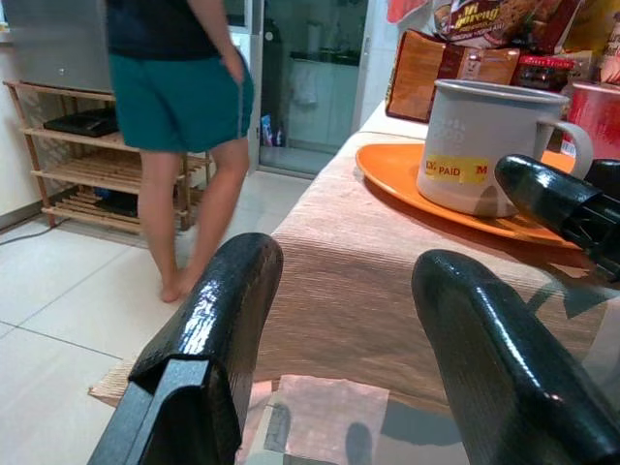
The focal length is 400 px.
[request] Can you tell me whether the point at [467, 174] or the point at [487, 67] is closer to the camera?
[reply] point at [467, 174]
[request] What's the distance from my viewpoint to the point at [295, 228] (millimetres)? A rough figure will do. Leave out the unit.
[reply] 243
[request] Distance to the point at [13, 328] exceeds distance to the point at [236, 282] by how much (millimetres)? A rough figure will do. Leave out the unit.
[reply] 1083
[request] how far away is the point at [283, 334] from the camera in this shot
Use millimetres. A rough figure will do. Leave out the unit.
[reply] 247
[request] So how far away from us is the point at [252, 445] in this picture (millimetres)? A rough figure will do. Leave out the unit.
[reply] 260
